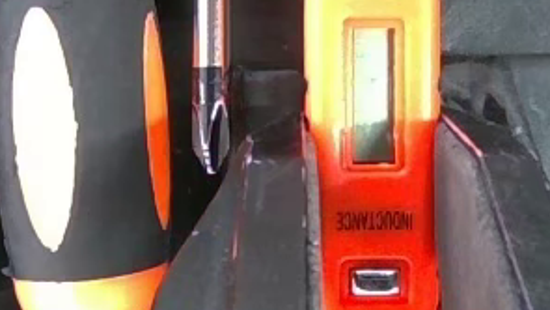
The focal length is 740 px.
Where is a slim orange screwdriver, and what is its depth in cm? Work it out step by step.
Location: (368, 116)
Edge pixels: (306, 44), (439, 44)
Apparent size = 439 − 306 = 133 px
Actual size ≈ 1.7 cm
Depth = focal length × actual size ÷ apparent size = 740 × 1.7 ÷ 133 = 9.5 cm
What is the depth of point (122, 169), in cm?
9.8
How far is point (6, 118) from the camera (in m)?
0.097
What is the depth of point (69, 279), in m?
0.096
